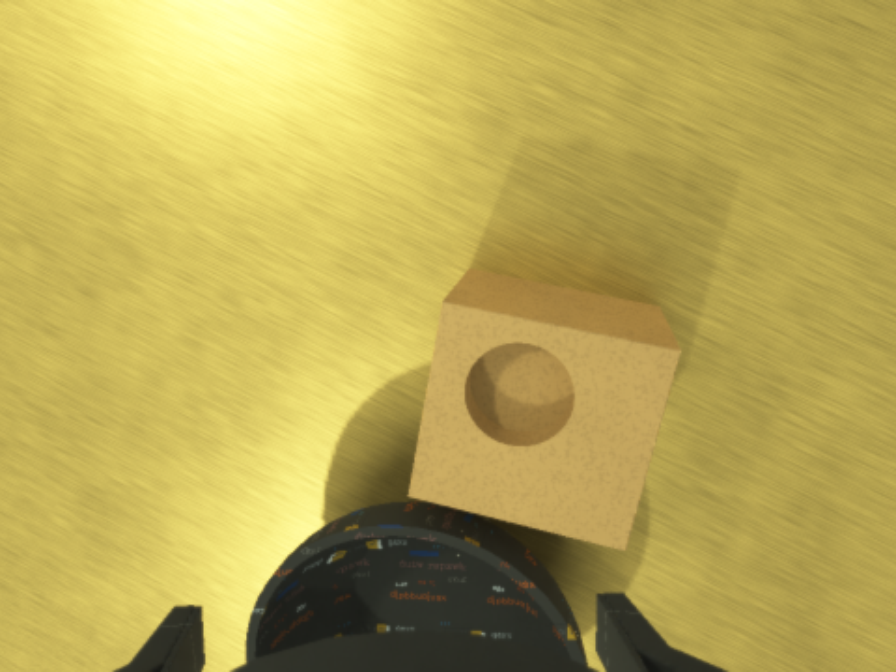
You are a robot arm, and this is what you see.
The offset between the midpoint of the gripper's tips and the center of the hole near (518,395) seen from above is 1.2 cm.
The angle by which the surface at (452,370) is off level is 0°.
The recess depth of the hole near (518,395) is 1.5 cm.
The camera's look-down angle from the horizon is 73°.
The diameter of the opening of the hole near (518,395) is 4.1 cm.
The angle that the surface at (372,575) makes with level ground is 0°.
